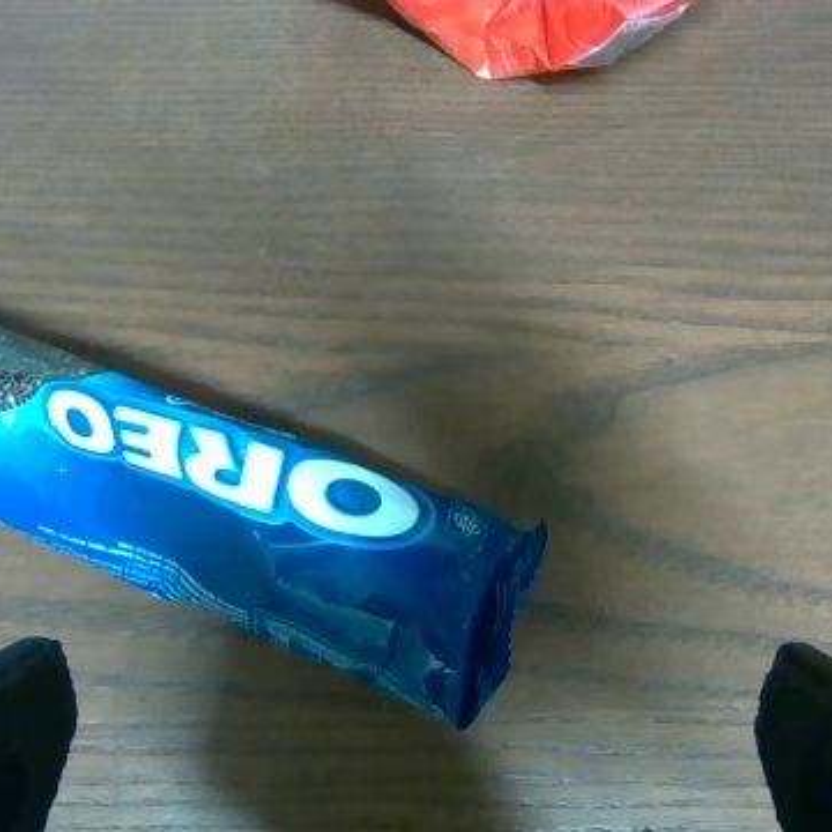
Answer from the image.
Excluding the object nearer the right edge of the view, which one remains, the blue Oreo packet at [361, 567] or the red packet at [514, 38]?
The blue Oreo packet
Which one, the blue Oreo packet at [361, 567] or the red packet at [514, 38], is not the rightmost of the two?
The blue Oreo packet
Would the blue Oreo packet at [361, 567] need a longer hook than the red packet at [514, 38] to pull it in to the camera?
No
